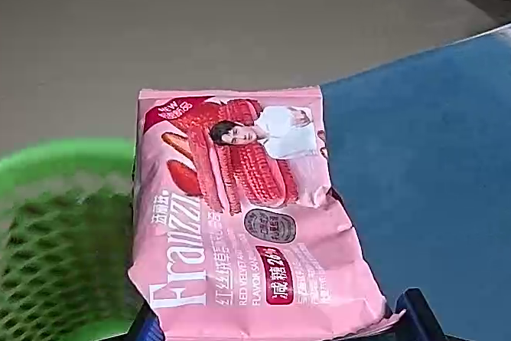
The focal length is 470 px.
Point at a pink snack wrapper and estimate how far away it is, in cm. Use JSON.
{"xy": [253, 226], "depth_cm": 13.2}
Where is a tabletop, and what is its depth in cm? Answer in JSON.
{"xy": [475, 195], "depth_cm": 29.3}
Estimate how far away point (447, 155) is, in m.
0.313
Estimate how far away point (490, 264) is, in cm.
25.9
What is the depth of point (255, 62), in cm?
149.8
